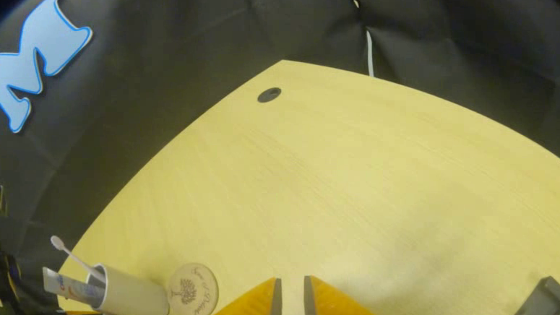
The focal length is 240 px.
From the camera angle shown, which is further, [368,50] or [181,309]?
[368,50]

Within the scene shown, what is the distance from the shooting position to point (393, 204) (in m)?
0.237

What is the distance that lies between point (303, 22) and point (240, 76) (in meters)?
0.252

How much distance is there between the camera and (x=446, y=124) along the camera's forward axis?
0.271 m

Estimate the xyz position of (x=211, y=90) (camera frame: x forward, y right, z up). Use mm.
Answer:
(587, -185, 208)

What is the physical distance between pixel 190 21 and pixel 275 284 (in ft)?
1.970

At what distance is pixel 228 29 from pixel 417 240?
63.0 centimetres

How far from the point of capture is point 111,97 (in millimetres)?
426

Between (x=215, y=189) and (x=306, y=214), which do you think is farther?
(x=215, y=189)

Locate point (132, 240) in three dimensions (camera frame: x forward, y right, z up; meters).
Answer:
(0.382, -0.311, -0.185)

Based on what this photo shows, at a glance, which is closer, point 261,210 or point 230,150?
point 261,210

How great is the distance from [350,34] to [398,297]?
2.343ft

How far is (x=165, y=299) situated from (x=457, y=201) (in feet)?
1.365

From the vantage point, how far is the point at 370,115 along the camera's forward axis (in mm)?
344

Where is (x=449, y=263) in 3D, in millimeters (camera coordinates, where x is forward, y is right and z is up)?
(162, 170, -114)

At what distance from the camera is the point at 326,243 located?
24.1 cm

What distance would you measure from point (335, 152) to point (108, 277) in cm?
35.6

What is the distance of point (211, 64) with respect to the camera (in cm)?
54.3

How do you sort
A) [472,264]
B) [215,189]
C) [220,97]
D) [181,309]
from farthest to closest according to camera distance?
[220,97]
[215,189]
[181,309]
[472,264]

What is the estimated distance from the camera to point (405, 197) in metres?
0.235

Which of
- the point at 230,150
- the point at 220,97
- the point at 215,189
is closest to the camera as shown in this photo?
the point at 215,189

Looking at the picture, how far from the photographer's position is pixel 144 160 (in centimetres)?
56.9

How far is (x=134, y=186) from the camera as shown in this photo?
0.525 meters
